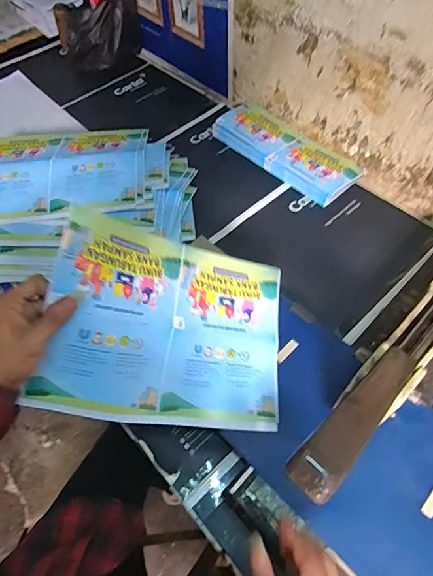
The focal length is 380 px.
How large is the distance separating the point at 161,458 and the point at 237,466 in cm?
9.6

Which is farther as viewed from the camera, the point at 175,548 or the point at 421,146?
the point at 175,548

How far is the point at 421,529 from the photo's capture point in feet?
1.37

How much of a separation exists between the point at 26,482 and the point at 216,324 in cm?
110.4

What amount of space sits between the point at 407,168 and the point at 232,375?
1.584 ft

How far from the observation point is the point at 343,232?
67.8 centimetres

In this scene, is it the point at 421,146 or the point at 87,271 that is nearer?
the point at 87,271

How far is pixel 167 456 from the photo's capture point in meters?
0.49

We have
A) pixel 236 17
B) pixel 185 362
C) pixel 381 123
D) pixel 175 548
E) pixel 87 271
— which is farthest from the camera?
pixel 175 548

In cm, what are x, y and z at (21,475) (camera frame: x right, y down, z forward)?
(-62.9, 60.6, 123.5)

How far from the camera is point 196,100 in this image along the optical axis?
91.7cm

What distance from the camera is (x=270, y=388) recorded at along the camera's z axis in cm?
49.8

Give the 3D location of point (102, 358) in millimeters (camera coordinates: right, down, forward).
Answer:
(-125, 77, 417)

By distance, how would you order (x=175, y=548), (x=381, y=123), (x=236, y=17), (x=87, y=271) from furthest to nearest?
(x=175, y=548) > (x=236, y=17) > (x=381, y=123) > (x=87, y=271)

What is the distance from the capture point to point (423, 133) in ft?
2.01

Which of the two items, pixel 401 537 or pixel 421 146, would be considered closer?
pixel 401 537

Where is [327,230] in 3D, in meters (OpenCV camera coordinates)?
(0.199, -0.104, 0.685)

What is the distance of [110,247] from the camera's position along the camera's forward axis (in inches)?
16.17

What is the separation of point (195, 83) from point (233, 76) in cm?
13.1

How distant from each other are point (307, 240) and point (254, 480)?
15.87 inches

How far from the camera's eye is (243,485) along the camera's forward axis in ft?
1.46

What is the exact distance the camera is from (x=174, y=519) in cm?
115.0

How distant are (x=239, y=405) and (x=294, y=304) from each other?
0.17 m
